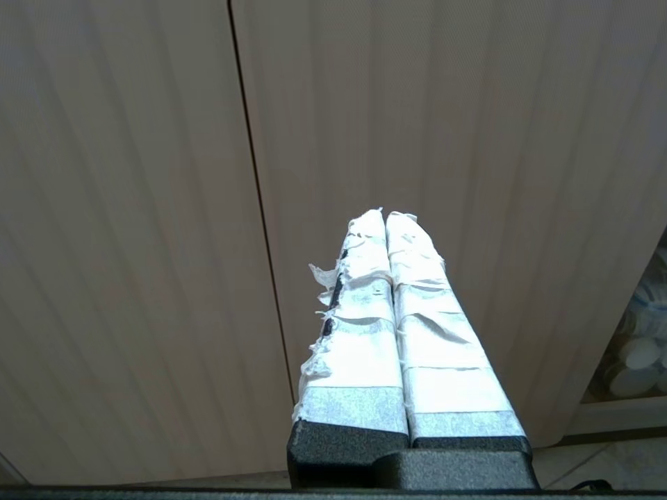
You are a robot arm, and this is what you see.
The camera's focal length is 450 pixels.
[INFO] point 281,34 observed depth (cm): 33.0
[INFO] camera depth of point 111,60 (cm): 33.3
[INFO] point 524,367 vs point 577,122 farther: point 524,367
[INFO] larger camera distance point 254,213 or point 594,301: point 594,301
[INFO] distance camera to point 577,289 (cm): 51.2
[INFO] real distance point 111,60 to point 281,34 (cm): 12.4
